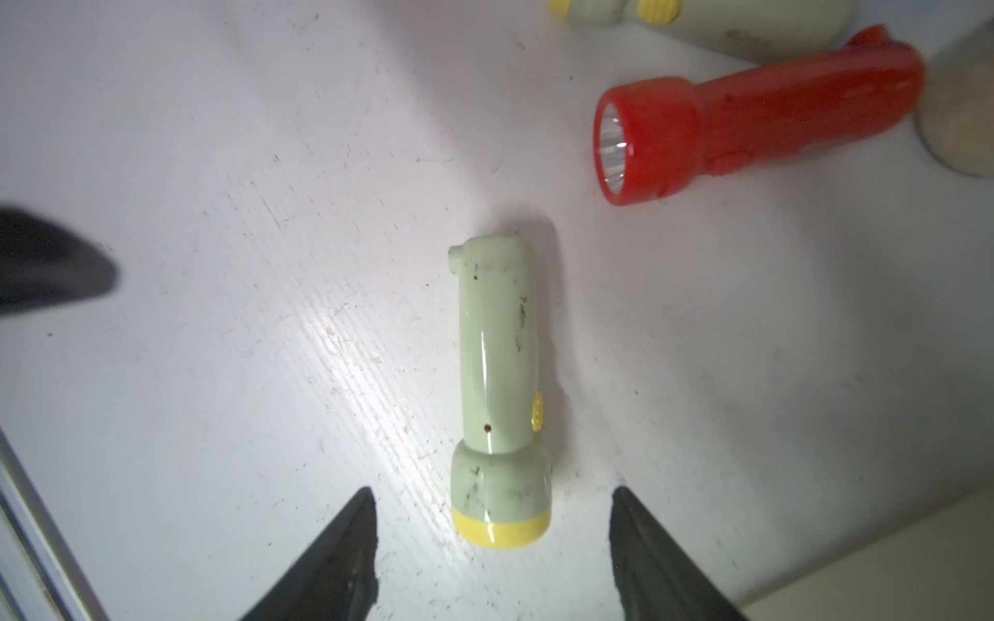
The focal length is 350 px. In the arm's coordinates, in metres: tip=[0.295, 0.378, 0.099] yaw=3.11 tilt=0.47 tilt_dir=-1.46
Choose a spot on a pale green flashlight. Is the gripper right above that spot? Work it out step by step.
Pale green flashlight: pixel (501, 387)
Where the gripper would land: (505, 434)
Offset right in the picture: about -0.002 m
Offset up in the picture: about 0.019 m
Picture right, in the arm's axes = (cos(yaw), sin(yaw)) = (cos(3.11), sin(3.11)) = (-1.000, 0.032)
Picture up, in the arm's axes = (-sin(yaw), cos(yaw)) = (-0.032, -1.000)
Move = offset right * picture right + offset up * picture up = -0.002 * (-1.000, 0.032) + 0.019 * (-0.032, -1.000) = (0.001, -0.019) m
Goal = tip + move = (0.295, 0.378) + (0.001, -0.019) = (0.296, 0.359) m
Distance to move = sqrt(0.001^2 + (-0.019)^2) = 0.019 m
Lined up (within 0.02 m)? 0.019 < 0.02, so yes
